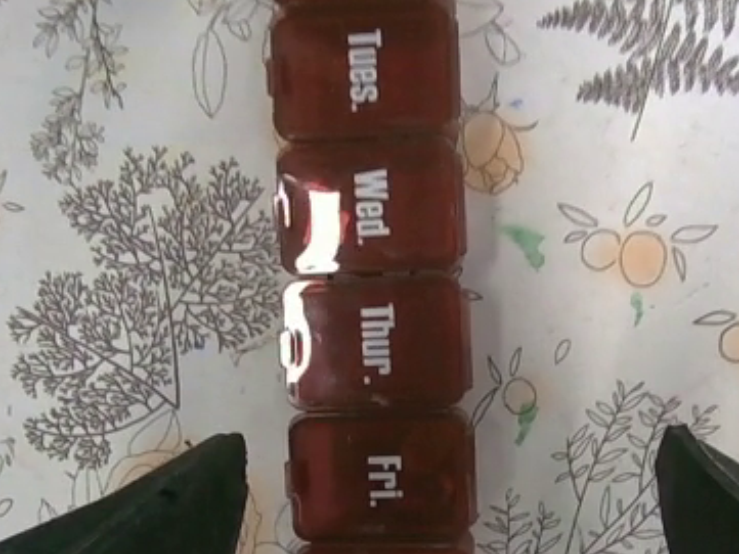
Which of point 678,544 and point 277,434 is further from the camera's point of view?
point 277,434

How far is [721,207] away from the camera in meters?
0.18

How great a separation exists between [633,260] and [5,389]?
157 millimetres

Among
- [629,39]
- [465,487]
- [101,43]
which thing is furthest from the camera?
[101,43]

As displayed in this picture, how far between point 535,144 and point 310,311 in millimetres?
66

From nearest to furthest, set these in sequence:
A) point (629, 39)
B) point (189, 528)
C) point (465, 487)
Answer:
point (189, 528) < point (465, 487) < point (629, 39)

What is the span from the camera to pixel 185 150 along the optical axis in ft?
0.67

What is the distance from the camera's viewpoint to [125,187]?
20.6cm

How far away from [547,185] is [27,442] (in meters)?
0.14

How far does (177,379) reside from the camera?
0.20 metres

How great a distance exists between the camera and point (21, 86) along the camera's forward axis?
0.21 m

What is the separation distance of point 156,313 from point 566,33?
0.12 metres

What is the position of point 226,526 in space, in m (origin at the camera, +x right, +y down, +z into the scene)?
(-0.024, 0.043, 0.137)

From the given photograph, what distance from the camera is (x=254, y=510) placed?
0.641 feet

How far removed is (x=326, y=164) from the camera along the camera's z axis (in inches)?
6.85

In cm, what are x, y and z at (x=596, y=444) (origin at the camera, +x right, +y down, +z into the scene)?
(5.3, 3.9, 18.2)

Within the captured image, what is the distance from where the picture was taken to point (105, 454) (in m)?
0.20

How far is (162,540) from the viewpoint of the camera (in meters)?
0.11

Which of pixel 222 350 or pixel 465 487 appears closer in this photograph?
pixel 465 487

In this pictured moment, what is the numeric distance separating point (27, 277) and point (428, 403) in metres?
0.11

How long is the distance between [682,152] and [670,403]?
0.06 m

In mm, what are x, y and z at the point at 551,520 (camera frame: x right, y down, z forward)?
(43, 57, 182)

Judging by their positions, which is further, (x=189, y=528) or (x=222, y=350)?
(x=222, y=350)
